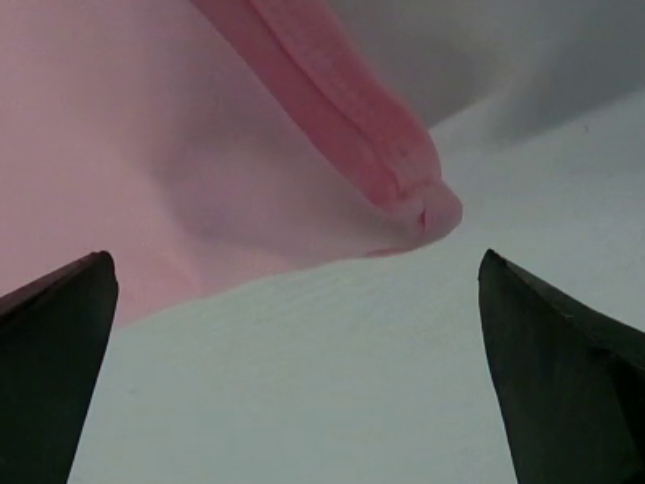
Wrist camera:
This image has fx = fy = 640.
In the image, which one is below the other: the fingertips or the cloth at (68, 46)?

The fingertips.

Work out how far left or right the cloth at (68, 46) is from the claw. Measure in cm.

Left by 5.5 cm.

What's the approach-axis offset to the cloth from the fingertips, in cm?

4.3 cm.

